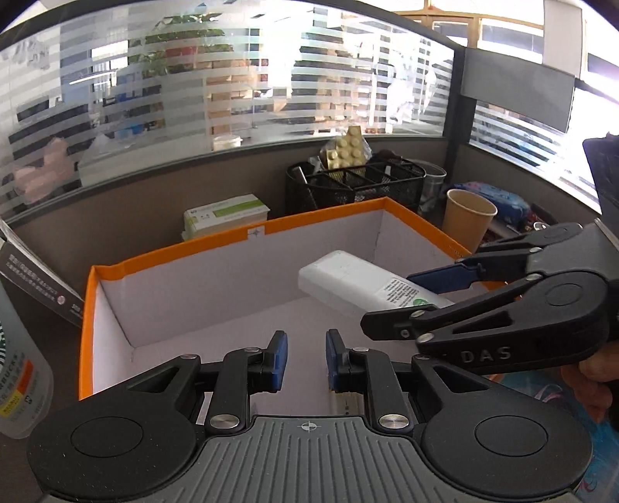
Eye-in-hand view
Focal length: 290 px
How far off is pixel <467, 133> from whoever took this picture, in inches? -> 20.1 inches.
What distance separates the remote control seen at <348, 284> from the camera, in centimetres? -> 19.2 centimetres.
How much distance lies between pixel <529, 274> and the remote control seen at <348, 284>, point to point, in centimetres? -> 11.5 centimetres.
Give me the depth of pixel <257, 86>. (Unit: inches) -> 11.6 inches.
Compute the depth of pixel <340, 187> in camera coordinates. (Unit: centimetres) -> 33.5 centimetres.
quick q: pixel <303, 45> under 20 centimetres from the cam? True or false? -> False.
